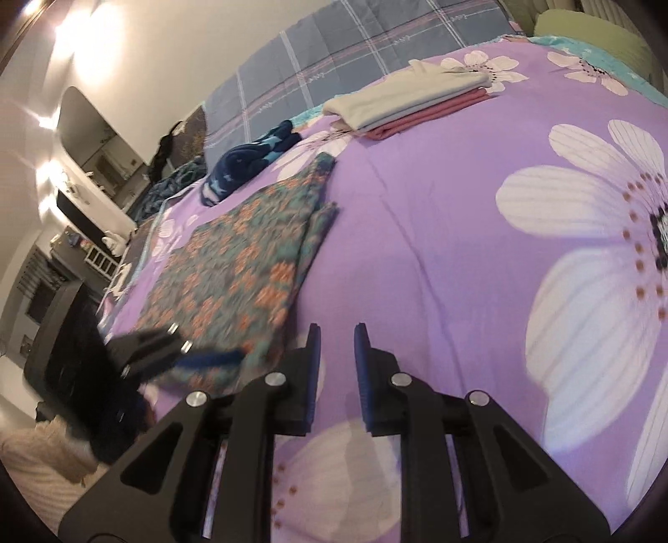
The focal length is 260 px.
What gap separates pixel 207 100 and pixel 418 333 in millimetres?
1469

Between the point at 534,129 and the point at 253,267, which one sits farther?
the point at 253,267

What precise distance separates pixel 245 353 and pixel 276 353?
0.093 ft

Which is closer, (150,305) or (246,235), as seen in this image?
(246,235)

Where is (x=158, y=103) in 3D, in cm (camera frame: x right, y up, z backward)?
(-119.2, 109.6, -117.1)

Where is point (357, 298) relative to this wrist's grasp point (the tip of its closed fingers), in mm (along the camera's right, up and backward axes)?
(13, 17, -27)

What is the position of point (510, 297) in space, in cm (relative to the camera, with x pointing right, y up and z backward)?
(8.0, -1.4, -9.5)

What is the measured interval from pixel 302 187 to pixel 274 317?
159mm

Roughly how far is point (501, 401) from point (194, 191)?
3.362ft

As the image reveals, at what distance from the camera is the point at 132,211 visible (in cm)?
259.4

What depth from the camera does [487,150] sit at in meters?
0.16

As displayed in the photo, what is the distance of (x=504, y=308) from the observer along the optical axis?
9.5cm

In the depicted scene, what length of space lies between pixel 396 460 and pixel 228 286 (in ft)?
0.78

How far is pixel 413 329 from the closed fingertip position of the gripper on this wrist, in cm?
4.0

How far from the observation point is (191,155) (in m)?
1.23

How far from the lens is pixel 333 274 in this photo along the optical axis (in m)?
0.18

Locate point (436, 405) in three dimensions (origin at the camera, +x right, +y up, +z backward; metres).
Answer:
(0.030, -0.041, -0.063)

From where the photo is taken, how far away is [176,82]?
3.442 feet

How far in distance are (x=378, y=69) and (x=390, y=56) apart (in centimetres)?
7.6

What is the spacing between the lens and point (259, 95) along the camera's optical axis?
35.06 inches

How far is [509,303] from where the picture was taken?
0.310 feet

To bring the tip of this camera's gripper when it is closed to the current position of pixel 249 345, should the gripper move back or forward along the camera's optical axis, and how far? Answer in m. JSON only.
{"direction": "forward", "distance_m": 0.044}

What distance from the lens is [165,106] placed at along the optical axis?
3.898 feet

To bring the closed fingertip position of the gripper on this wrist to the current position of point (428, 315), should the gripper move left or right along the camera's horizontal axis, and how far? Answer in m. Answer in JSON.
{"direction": "right", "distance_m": 0.046}

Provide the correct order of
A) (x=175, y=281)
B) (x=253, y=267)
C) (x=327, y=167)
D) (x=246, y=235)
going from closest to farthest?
(x=253, y=267), (x=327, y=167), (x=246, y=235), (x=175, y=281)

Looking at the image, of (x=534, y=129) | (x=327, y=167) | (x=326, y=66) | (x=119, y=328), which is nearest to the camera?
(x=534, y=129)

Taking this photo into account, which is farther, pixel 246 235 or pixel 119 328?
pixel 119 328
